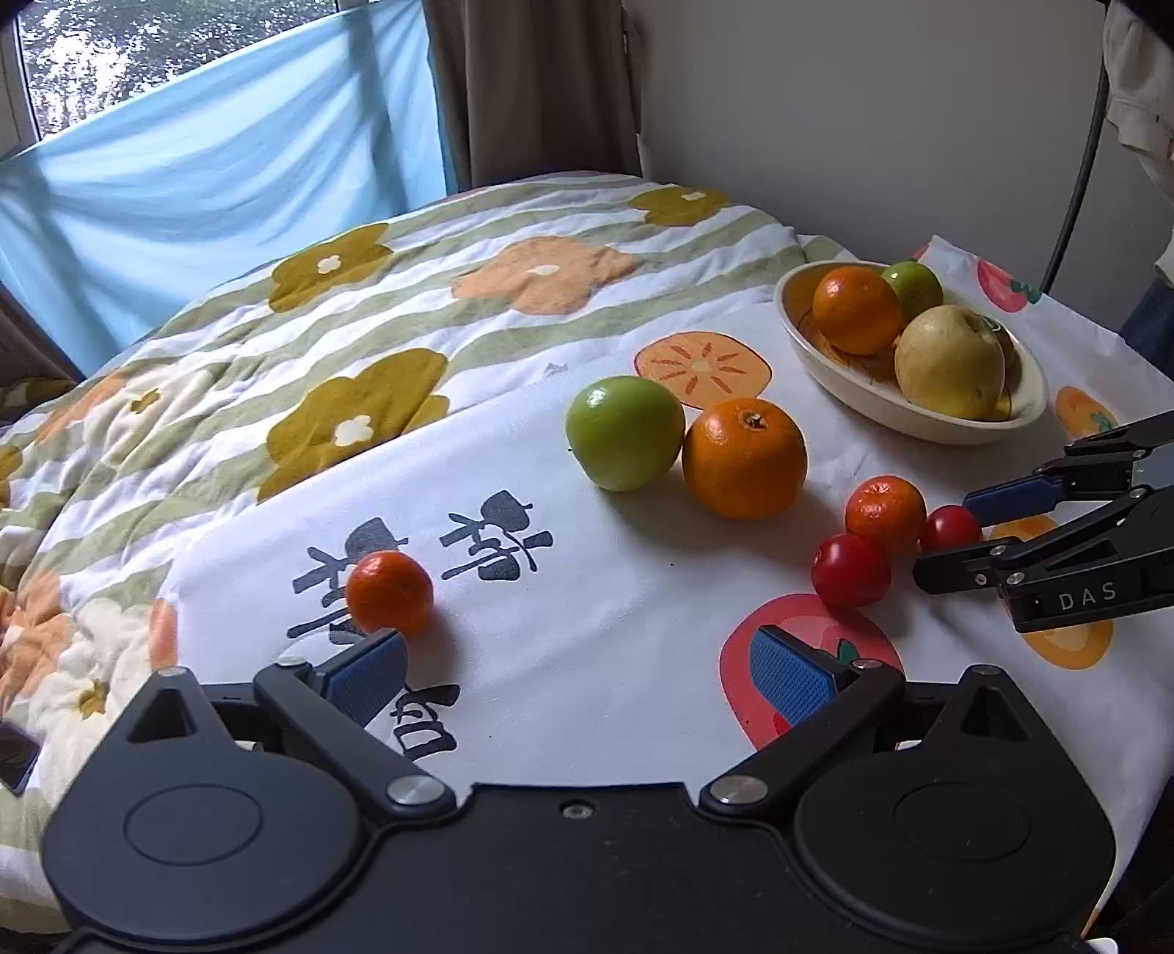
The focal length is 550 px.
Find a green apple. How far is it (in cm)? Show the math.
Pixel: (624, 431)
Edge pixels: (577, 460), (678, 399)
Apparent size = √((678 − 577)² + (460 − 399)²) = 118 px
Actual size ≈ 5.5 cm
Distance from the camera = focal length × actual size ÷ apparent size = 550 × 5.5 ÷ 118 = 25.6 cm
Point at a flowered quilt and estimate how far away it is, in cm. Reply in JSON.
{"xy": [331, 330], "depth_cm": 77.4}
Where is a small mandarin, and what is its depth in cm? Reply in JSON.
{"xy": [389, 591], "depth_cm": 20.7}
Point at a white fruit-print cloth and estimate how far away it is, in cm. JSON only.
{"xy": [588, 624], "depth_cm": 22.1}
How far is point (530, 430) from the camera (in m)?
0.302
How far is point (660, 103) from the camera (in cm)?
114.4
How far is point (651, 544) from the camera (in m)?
0.245
